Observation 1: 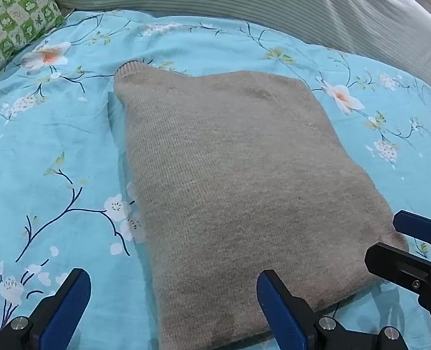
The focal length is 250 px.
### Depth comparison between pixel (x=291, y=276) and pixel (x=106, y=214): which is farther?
Pixel (x=106, y=214)

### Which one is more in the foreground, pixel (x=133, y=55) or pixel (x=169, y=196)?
Pixel (x=169, y=196)

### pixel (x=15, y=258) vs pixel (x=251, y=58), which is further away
Pixel (x=251, y=58)

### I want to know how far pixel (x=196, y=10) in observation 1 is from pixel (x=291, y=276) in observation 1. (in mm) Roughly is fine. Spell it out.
Five hundred sixty-seven millimetres

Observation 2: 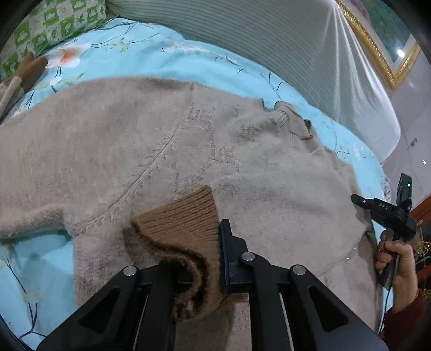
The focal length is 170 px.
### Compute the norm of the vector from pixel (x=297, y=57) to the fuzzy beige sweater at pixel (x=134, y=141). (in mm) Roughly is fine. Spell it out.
Four hundred thirty-six millimetres

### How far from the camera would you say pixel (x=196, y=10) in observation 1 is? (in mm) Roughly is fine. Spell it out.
Four hundred ninety-one millimetres

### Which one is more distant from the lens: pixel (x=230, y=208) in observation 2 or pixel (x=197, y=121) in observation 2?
Pixel (x=197, y=121) in observation 2

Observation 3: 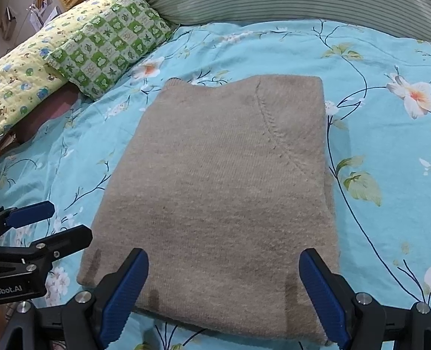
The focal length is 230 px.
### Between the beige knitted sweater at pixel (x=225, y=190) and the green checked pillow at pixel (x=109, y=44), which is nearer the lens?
The beige knitted sweater

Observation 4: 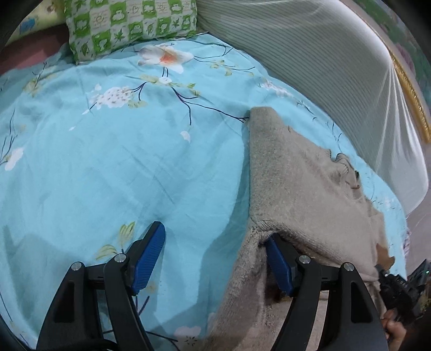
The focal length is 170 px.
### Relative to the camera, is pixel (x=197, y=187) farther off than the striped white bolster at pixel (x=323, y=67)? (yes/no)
No

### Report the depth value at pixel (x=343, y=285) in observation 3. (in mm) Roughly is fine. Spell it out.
Seventy-one millimetres

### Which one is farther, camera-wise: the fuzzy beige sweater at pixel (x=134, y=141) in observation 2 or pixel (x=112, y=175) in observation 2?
The fuzzy beige sweater at pixel (x=134, y=141) in observation 2

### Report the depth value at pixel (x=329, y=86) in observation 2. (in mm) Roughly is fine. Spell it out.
Three hundred fifty-four millimetres

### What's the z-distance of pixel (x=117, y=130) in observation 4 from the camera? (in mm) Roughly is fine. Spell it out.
One hundred forty-one millimetres

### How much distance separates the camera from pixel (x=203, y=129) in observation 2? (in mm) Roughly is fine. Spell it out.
One hundred seventy-two millimetres

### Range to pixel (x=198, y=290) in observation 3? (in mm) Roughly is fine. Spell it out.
One hundred thirty-seven millimetres

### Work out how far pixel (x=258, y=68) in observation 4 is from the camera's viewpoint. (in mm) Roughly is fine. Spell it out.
Three hundred twenty-two millimetres

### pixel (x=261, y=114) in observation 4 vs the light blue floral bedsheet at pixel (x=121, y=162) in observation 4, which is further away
Pixel (x=261, y=114) in observation 4

